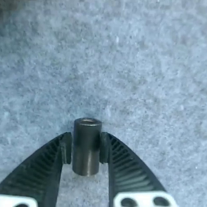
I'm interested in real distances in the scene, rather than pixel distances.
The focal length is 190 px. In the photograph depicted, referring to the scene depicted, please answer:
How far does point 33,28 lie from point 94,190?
117 millimetres

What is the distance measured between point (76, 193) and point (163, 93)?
0.094m

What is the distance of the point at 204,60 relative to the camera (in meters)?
0.128

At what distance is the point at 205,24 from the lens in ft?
0.407

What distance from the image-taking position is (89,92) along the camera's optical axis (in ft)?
0.423

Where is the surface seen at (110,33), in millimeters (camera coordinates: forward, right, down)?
(123, 4, -44)

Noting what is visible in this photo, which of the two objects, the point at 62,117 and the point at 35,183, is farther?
the point at 62,117

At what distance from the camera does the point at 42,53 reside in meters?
0.125

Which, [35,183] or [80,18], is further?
[80,18]

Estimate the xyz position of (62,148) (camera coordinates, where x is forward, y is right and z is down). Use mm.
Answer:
(108, -23, 25)

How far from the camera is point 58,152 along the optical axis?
0.340 ft

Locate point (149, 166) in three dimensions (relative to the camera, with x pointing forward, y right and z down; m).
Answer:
(0.139, 0.033, 0.044)

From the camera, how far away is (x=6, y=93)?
12.9 cm

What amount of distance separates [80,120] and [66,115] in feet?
0.053

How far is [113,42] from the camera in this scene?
124mm

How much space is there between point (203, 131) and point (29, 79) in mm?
122

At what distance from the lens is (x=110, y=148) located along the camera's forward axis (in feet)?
0.353

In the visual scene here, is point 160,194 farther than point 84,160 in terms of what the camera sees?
No

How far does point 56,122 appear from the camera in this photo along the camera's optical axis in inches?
5.19

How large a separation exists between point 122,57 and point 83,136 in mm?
56

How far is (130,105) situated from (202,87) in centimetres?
4.9
